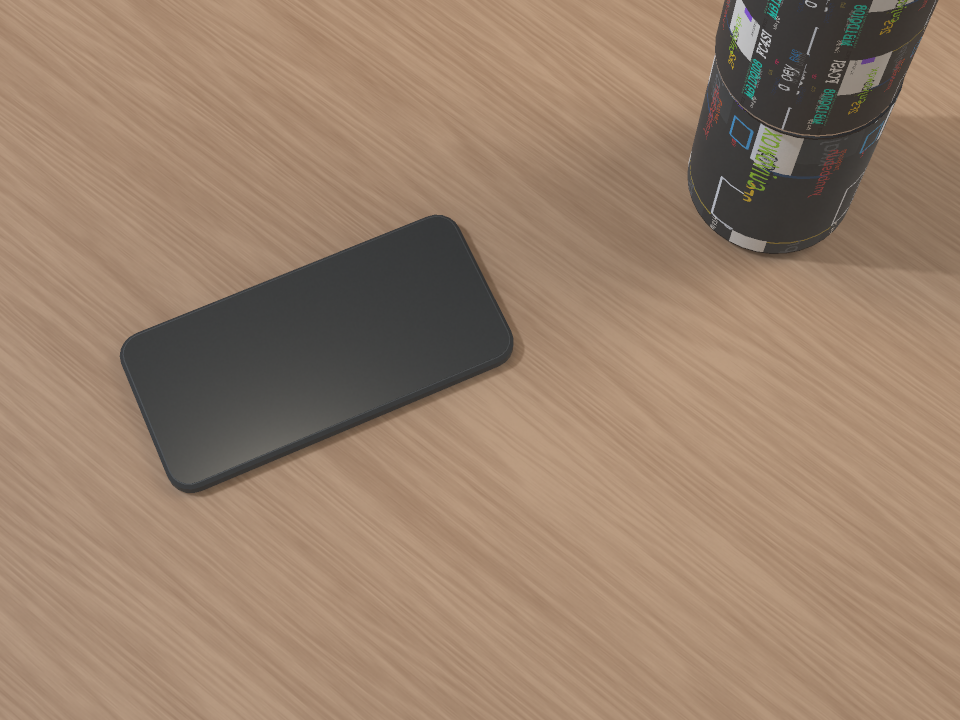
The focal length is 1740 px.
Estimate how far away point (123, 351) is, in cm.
74.2
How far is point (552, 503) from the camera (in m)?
0.727
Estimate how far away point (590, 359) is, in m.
0.752
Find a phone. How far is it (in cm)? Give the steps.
Location: (314, 352)
Endpoints: (145, 421), (486, 282)
Span in pixels = √((486 - 145)² + (421 - 282)²) = 368 px
Real span ≈ 15.7 cm
Distance from the camera = focal length × real span / span in pixels = 1740 × 15.7 / 368 = 74.2 cm
